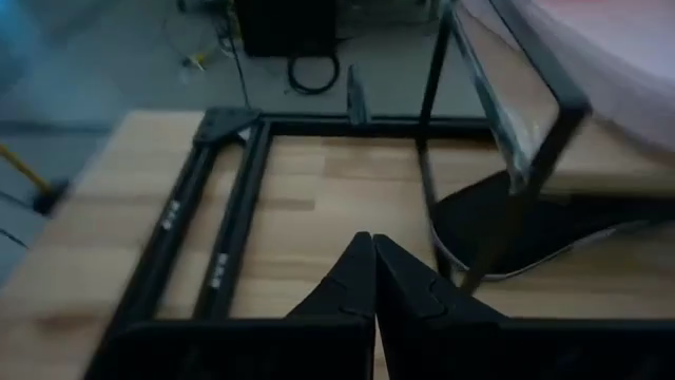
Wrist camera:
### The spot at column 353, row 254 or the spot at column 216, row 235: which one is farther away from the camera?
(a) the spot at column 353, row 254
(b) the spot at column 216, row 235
b

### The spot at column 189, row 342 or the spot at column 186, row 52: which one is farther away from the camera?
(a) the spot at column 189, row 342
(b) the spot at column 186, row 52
b

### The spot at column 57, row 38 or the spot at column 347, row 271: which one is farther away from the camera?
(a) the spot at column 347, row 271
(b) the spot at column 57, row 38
b

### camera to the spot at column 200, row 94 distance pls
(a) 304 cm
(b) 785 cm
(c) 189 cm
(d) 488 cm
c

